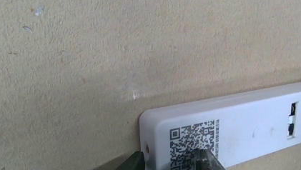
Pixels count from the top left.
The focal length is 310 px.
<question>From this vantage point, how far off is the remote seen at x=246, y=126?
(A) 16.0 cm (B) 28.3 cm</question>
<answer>A</answer>
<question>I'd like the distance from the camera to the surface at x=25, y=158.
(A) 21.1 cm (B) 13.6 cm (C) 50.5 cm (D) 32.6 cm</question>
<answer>B</answer>
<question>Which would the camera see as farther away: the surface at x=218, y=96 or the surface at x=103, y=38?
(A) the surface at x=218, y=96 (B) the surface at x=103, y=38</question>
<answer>A</answer>
